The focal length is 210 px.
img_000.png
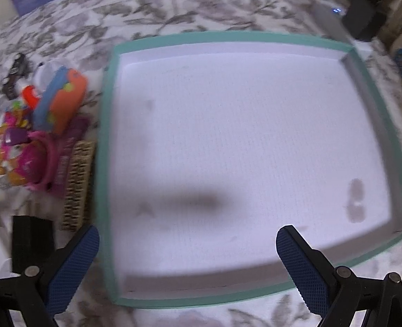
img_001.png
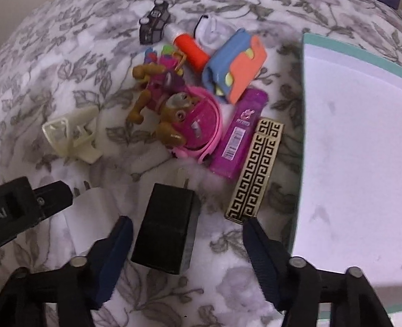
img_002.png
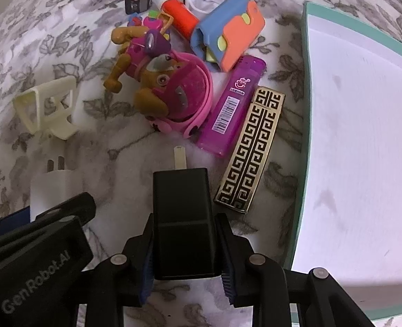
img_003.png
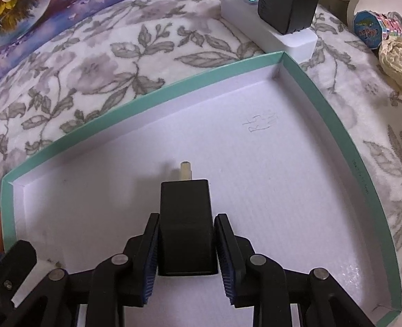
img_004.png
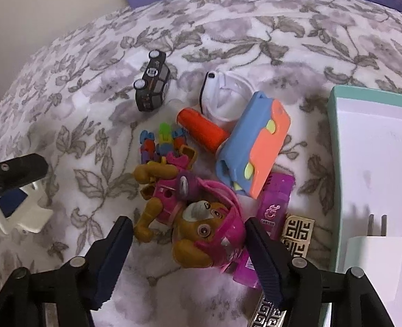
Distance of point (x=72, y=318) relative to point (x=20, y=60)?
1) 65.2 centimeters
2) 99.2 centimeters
2) 99.2 centimeters

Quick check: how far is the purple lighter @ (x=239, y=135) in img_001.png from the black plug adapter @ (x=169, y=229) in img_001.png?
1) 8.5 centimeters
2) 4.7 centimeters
1) 8.5 centimeters

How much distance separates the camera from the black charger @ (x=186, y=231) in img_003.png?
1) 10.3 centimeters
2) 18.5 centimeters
1) 10.3 centimeters

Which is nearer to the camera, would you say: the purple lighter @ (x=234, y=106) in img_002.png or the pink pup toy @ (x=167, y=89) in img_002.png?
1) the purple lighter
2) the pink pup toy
2) the pink pup toy

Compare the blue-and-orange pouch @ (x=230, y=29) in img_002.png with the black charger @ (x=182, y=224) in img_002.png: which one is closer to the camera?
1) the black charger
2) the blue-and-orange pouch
1) the black charger

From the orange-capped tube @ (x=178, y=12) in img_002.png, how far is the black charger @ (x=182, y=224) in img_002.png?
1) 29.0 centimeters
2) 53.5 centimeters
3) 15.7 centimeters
3) 15.7 centimeters

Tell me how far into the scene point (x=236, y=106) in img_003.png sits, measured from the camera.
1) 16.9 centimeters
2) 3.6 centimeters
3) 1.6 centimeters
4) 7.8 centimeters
1) 16.9 centimeters

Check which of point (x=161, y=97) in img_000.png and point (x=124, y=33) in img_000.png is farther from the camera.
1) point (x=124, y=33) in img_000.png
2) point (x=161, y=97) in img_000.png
1) point (x=124, y=33) in img_000.png

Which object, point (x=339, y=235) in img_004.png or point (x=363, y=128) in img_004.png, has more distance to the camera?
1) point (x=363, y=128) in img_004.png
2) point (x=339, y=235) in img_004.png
1) point (x=363, y=128) in img_004.png

